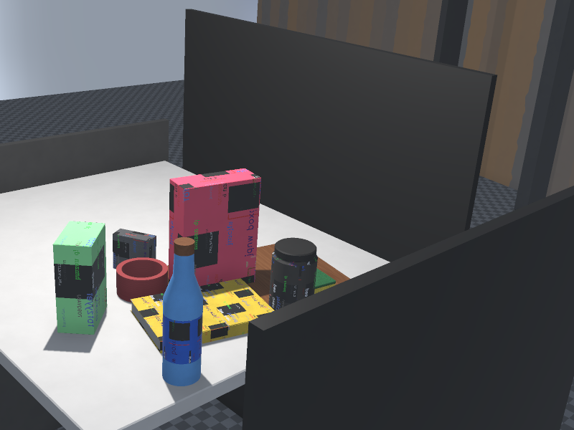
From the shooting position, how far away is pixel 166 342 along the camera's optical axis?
1.100 meters

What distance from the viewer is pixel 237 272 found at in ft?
4.661

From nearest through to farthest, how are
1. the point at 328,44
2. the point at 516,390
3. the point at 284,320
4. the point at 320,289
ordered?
1. the point at 284,320
2. the point at 516,390
3. the point at 320,289
4. the point at 328,44

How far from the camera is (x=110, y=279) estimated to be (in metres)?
1.424

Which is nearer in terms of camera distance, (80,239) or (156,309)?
(80,239)

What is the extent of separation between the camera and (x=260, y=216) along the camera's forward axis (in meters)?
1.777

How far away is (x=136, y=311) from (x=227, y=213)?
0.243 metres

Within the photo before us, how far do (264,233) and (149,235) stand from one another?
328 mm

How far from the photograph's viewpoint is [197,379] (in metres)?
1.133

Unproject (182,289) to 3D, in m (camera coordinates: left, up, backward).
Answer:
(0.153, -0.109, -1.065)

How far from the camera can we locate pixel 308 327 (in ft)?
2.290

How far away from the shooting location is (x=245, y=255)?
1.417 meters

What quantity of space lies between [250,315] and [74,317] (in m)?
0.300

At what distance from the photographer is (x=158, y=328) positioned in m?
1.223

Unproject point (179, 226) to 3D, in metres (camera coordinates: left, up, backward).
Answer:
(0.197, -0.020, -1.329)

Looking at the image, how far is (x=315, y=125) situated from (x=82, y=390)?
0.914m

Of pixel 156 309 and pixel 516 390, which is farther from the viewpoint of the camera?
pixel 156 309

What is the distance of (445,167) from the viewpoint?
1528 mm

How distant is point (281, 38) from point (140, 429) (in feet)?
3.504

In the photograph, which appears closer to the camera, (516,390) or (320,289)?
(516,390)

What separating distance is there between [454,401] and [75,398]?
0.546 meters

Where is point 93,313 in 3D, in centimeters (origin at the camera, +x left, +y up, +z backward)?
(32.4, -16.5, -121.9)

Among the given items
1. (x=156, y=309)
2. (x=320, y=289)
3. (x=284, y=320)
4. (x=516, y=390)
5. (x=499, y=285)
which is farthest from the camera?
(x=320, y=289)
